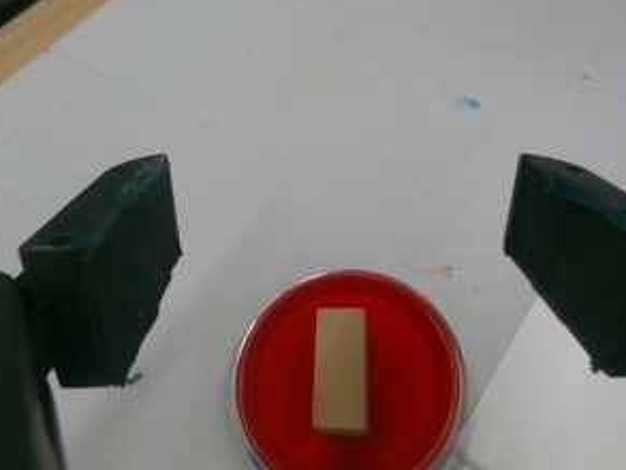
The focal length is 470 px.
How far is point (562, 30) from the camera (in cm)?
25.2
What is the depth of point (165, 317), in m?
0.193
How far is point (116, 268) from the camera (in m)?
0.081
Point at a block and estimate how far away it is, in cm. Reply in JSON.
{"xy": [340, 372], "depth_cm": 13.5}
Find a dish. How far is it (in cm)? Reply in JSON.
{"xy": [272, 383], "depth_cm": 16.0}
